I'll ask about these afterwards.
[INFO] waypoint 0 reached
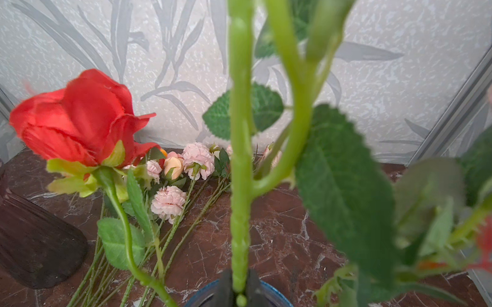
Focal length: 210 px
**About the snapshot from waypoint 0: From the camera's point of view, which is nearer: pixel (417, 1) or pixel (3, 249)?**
pixel (3, 249)

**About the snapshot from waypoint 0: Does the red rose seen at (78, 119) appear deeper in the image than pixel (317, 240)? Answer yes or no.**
no

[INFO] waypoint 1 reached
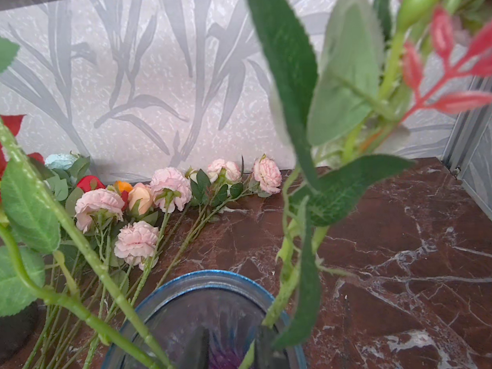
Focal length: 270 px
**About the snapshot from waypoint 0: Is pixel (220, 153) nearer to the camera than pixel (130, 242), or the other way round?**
pixel (130, 242)

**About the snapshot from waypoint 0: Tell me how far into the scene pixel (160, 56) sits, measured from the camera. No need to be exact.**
483 mm

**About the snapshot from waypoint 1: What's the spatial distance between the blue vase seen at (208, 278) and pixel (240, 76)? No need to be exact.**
426 mm

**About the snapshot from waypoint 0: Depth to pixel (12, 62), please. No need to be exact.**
526 mm

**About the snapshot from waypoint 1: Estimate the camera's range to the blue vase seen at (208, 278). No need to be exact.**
162 mm

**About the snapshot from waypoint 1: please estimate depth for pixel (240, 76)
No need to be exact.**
509 mm

